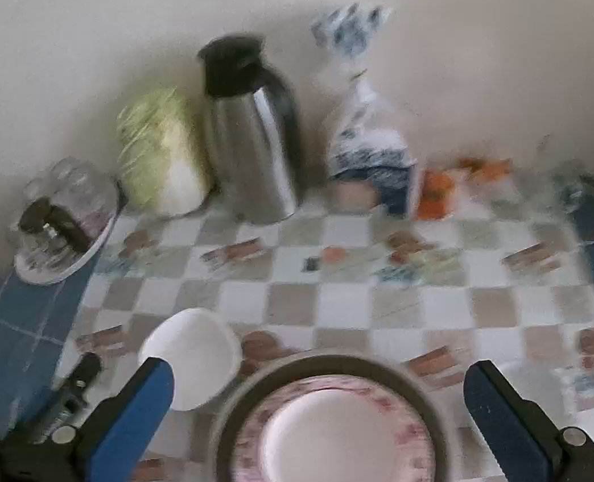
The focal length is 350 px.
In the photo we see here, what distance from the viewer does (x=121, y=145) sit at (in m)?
0.454

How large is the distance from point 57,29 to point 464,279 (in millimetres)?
771

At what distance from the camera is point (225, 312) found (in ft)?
1.471

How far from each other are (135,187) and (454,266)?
47.8 centimetres

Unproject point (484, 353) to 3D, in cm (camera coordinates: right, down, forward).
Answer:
(22.5, 13.4, 36.1)

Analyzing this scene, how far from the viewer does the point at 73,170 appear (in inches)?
22.80

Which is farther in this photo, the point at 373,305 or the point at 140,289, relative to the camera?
the point at 140,289

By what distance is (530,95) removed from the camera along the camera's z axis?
1.410ft

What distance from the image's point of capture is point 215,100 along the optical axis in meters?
0.409

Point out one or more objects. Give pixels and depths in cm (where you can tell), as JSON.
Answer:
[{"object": "larger dark-rimmed plate", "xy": [434, 404], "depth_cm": 28.5}, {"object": "pink floral plate", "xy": [335, 464]}]

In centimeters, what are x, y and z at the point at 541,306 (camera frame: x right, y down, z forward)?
(33.0, 8.5, 38.3)

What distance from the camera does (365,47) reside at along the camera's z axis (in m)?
0.413

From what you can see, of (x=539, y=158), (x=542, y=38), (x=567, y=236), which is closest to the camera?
(x=542, y=38)

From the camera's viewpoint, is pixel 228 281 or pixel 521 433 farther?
pixel 228 281

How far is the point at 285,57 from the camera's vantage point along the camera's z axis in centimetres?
46.0

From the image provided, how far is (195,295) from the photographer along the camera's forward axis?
1.545 ft

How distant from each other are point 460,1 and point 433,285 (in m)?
0.396

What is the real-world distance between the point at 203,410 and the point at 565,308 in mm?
495
